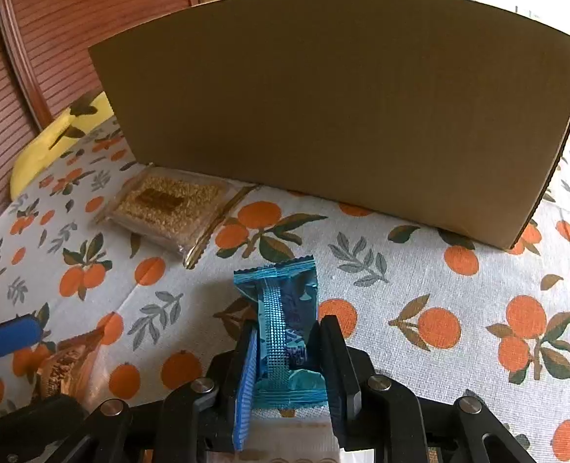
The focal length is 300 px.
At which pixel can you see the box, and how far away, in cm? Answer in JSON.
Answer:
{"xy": [336, 107], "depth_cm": 13.2}

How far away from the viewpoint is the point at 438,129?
0.115 meters

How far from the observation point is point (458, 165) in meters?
0.122

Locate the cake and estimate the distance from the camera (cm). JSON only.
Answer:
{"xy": [169, 210], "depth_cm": 16.7}

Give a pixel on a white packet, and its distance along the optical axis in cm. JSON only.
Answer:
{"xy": [291, 460], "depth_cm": 7.8}

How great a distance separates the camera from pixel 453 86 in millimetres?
98

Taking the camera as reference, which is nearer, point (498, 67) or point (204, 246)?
point (498, 67)

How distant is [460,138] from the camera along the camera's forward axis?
0.369 ft

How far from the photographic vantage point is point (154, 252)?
173 mm

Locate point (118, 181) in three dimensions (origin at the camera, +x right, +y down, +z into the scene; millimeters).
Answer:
(-150, -47, 241)

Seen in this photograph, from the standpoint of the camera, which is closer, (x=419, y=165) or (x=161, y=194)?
(x=419, y=165)

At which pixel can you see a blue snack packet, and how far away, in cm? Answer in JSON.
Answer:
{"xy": [282, 312], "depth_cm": 11.7}

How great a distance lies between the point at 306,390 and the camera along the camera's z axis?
98mm

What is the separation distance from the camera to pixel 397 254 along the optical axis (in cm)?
15.0

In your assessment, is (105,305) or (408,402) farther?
(105,305)

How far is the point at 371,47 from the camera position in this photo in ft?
0.336

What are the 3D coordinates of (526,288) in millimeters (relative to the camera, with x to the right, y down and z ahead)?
(130, 28, 121)

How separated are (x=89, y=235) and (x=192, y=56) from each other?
0.489ft

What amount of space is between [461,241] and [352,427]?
0.127m

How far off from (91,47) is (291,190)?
19.3 centimetres

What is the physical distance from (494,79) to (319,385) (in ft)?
0.445
